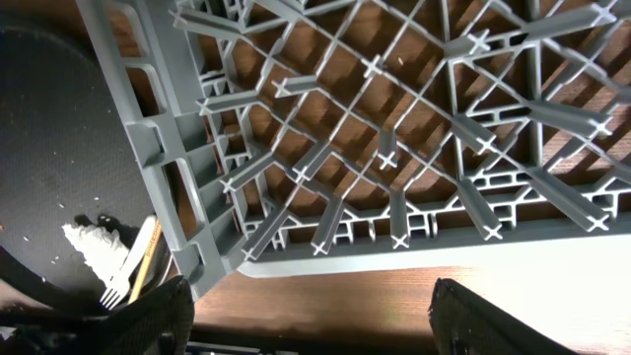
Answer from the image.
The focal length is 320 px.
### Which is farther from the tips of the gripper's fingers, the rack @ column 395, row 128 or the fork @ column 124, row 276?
fork

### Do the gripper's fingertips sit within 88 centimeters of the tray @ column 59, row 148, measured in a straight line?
yes

